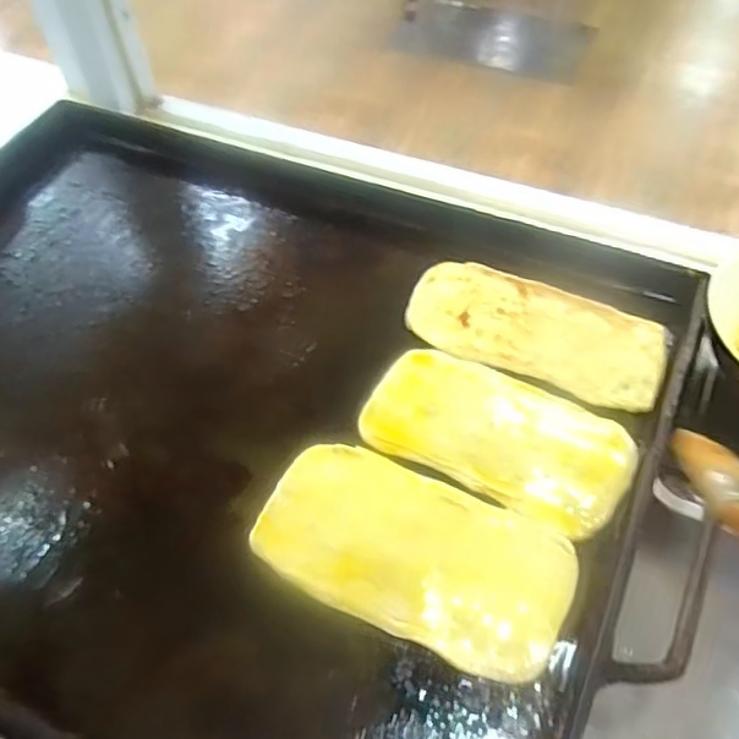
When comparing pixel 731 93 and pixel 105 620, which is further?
pixel 731 93

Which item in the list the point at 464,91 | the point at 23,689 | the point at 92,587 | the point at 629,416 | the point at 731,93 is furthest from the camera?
the point at 464,91

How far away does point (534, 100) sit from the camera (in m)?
2.252

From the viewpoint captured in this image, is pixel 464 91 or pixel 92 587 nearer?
pixel 92 587

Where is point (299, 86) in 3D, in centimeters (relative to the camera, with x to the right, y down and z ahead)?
(-23.3, -93.5, 232.1)

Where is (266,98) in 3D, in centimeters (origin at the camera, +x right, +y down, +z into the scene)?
(-33.2, -86.9, 225.0)

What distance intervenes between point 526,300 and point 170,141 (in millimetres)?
384

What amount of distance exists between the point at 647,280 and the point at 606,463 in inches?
6.65

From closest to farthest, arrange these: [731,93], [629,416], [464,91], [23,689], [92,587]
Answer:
[23,689] → [92,587] → [629,416] → [731,93] → [464,91]

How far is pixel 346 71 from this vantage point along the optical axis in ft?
7.968

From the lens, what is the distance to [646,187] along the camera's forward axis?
193.0 cm

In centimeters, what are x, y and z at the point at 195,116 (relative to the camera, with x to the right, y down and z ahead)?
(-22.1, -32.0, 88.7)

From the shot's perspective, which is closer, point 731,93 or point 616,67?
point 731,93

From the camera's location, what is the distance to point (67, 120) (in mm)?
714

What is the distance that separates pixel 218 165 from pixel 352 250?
0.175 meters

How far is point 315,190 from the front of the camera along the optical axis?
67.3 centimetres

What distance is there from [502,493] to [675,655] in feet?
0.454

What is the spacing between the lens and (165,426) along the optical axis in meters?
0.528

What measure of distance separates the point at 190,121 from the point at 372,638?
70.1cm

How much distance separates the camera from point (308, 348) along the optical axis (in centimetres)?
56.4

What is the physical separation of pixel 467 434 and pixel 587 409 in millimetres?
90

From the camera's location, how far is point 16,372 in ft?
1.839

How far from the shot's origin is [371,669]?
1.348 feet
